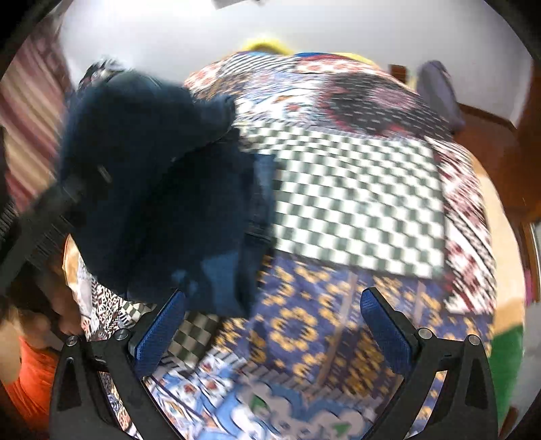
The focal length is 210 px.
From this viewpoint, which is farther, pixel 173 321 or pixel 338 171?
pixel 338 171

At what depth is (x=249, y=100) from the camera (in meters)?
0.34

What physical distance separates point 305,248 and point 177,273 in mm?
130

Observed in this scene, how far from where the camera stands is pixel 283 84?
0.35m

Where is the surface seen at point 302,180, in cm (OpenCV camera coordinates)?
(3.6, -5.8, 24.6)

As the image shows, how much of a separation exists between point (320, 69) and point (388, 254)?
0.49 m

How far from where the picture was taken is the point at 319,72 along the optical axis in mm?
408

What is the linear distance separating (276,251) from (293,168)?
0.11m

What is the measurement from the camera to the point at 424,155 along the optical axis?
21.0cm

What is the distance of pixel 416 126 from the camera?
0.788 feet

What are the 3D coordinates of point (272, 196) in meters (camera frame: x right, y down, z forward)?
(-0.001, -0.037, 0.240)

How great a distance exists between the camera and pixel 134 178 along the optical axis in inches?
4.59

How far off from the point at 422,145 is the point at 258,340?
0.32 meters

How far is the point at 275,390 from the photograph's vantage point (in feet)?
0.46

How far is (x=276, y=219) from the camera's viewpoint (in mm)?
237

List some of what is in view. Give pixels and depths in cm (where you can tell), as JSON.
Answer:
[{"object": "bedspread", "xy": [355, 190], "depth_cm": 22.1}, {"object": "jeans", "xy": [162, 190]}]

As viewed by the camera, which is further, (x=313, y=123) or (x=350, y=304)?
(x=313, y=123)

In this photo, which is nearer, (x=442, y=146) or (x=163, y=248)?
(x=163, y=248)
